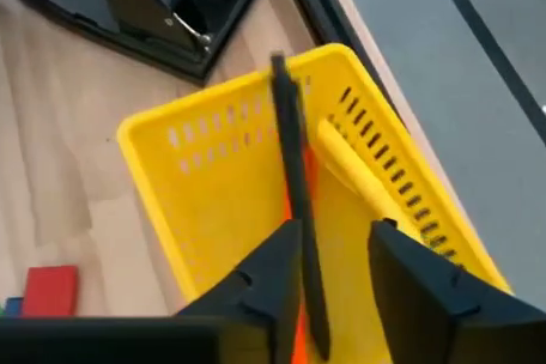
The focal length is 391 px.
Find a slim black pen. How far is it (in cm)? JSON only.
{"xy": [295, 178], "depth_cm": 18.4}
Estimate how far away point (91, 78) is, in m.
0.227
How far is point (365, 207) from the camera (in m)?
0.213
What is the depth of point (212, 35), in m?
0.227
